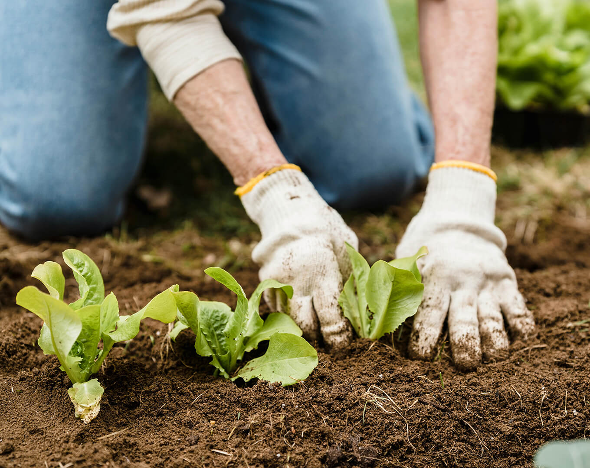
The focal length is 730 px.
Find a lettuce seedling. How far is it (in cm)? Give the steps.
Location: (83, 324)
Opposite edges: (67, 250), (98, 412)
Span in the image = sqrt((98 - 67)**2 + (412 - 250)**2) = 165 px
Real span ~ 14.2 cm
Depth = focal length * real span / span in the image = 730 * 14.2 / 165 = 62.8 cm
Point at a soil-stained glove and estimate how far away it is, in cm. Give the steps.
Location: (464, 269)
Opposite edges: (450, 161), (475, 366)
Span in the image = sqrt((475 - 450)**2 + (366 - 161)**2) = 207 px
Real span ~ 20.6 cm
Depth = focal length * real span / span in the image = 730 * 20.6 / 207 = 72.6 cm
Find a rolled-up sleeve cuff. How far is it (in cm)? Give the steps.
Location: (184, 48)
Opposite edges: (144, 57), (227, 39)
Span in the image = sqrt((227 - 144)**2 + (57 - 39)**2) = 85 px
Real span ~ 9.2 cm
Depth = focal length * real span / span in the image = 730 * 9.2 / 85 = 79.0 cm
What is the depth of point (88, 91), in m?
0.950
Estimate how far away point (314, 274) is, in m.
0.715
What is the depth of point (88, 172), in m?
0.961
